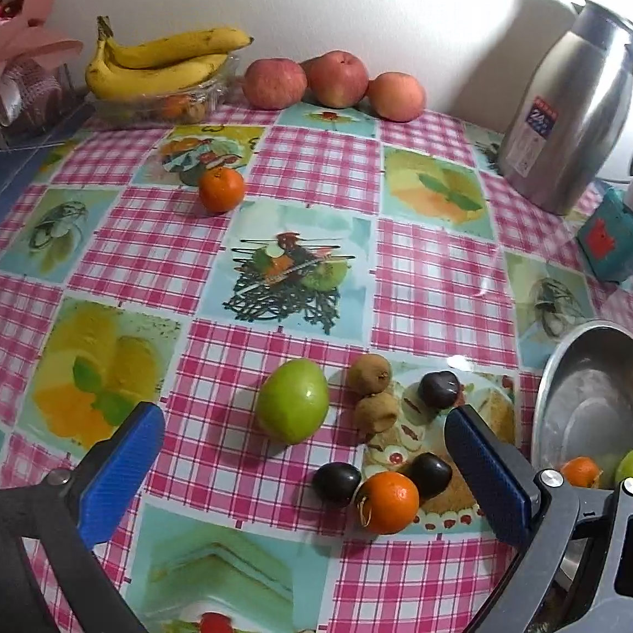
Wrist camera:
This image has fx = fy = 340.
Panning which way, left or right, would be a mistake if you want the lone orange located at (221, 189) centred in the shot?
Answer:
right
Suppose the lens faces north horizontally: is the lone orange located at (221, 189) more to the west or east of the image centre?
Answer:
west
